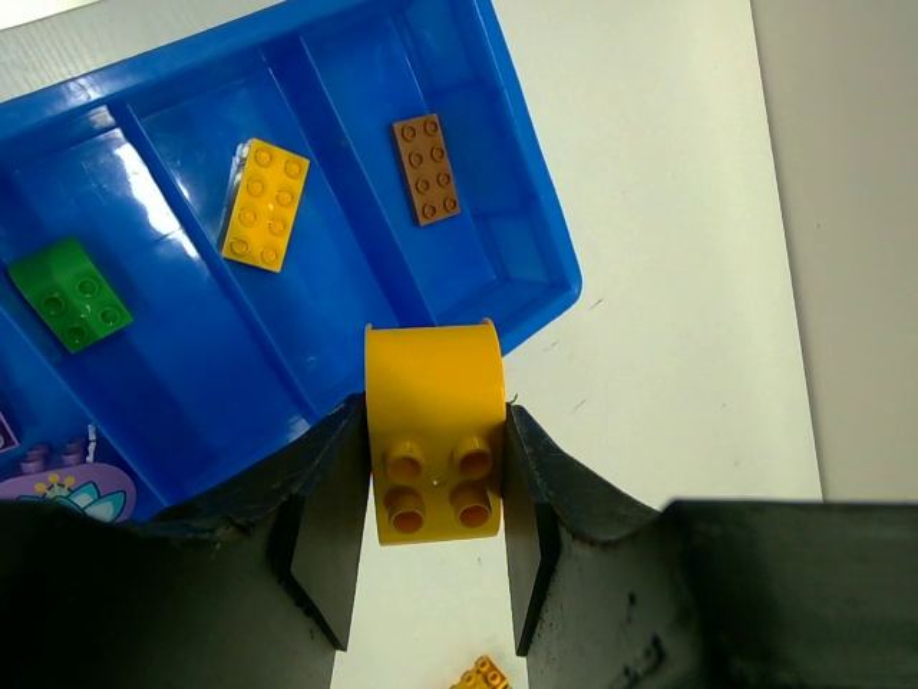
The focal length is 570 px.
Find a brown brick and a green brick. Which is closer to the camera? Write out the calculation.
Brown brick: pixel (426, 170), depth ≈ 35.1 cm
Green brick: pixel (69, 294), depth ≈ 25.8 cm
Comparison: 25.8 < 35.1
Closer to the camera: green brick
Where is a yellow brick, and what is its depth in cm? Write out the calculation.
Pixel: (266, 204)
Edges: (249, 263), (280, 149)
Span in the image = √((280 - 249)² + (263 - 149)²) = 118 px
Real span ≈ 6.1 cm
Distance = focal length · real span / span in the image = 570 · 6.1 / 118 = 29.5 cm
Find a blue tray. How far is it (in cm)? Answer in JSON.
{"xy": [172, 330], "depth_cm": 30.2}
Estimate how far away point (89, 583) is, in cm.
4.1
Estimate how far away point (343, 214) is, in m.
0.338
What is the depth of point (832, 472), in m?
0.738
